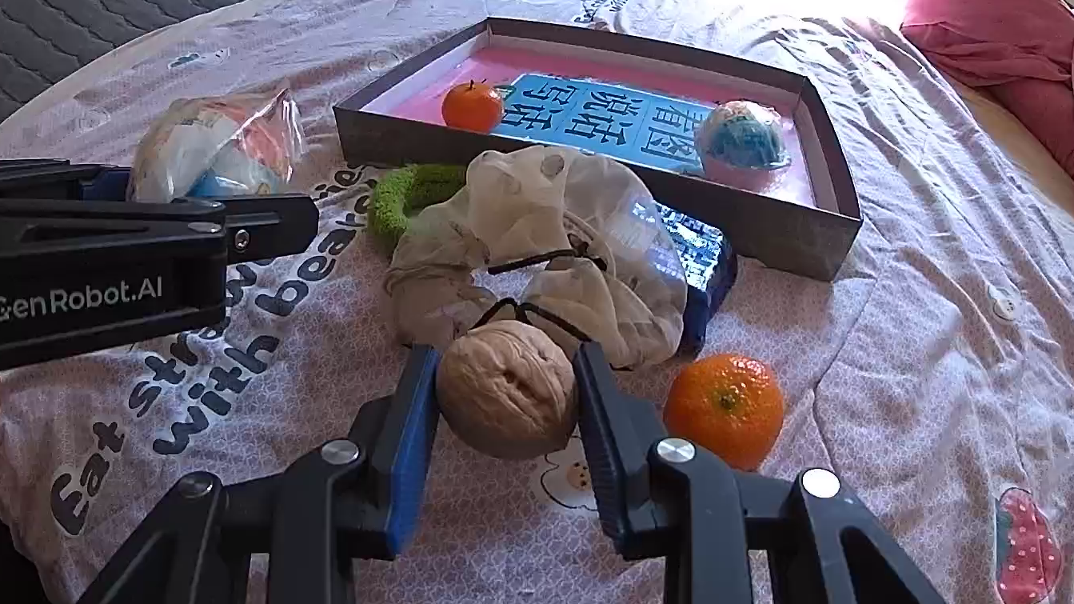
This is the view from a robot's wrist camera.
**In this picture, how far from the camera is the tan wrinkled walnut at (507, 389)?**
approx. 10 centimeters

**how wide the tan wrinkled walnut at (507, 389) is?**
approx. 3 centimeters

